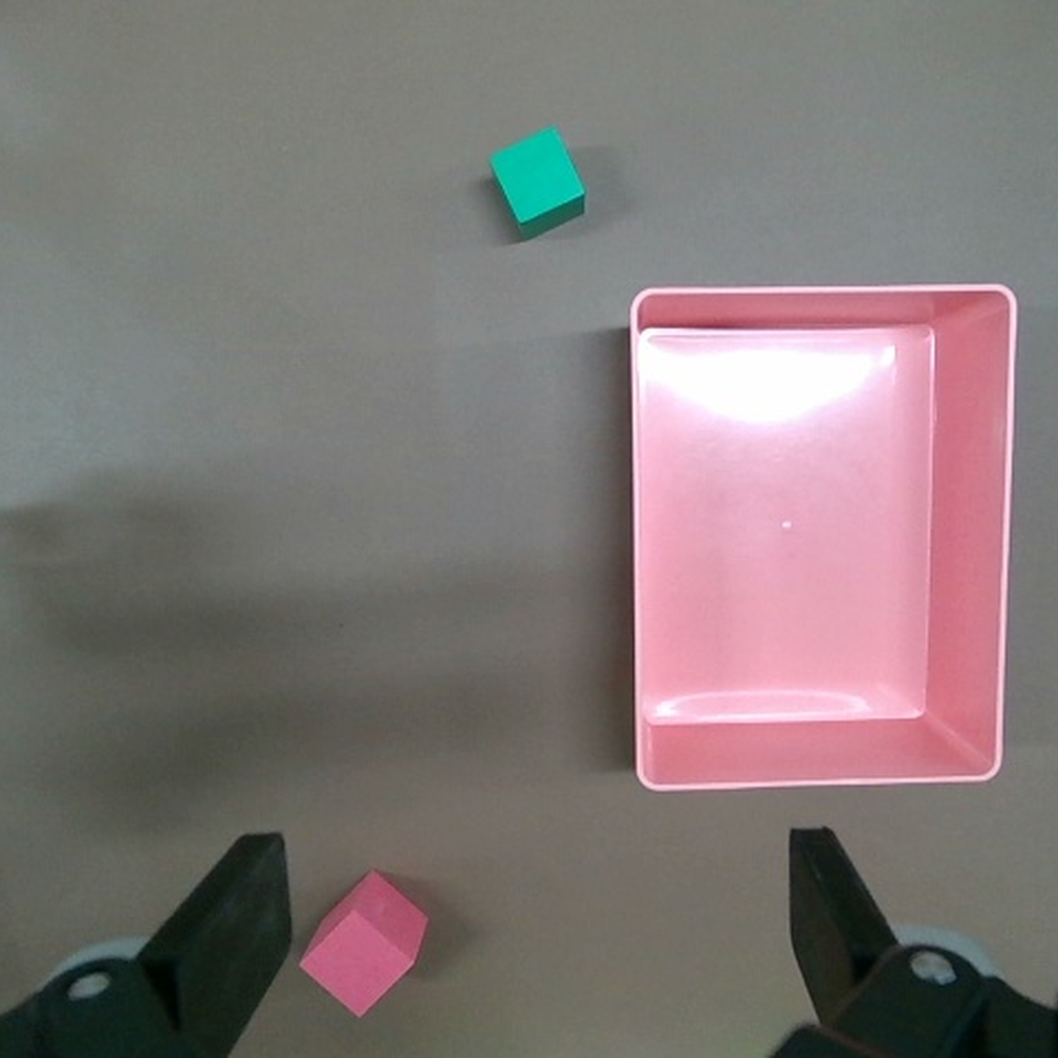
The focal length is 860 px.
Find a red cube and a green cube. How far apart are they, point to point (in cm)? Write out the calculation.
Red cube: at (364, 940), depth ~ 60.8 cm
Green cube: at (536, 184), depth ~ 56.7 cm
Gap across the image ~ 54.0 cm
Depth gap = 60.8 - 56.7 = 4.1 cm
Distance = sqrt(gap across the image**2 + depth gap**2) = sqrt(54.0**2 + 4.1**2) = 54.2 cm
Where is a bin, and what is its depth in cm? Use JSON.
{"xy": [966, 530], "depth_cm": 59.6}
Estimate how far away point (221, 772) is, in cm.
66.1
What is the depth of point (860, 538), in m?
0.644
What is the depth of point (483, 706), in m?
0.657
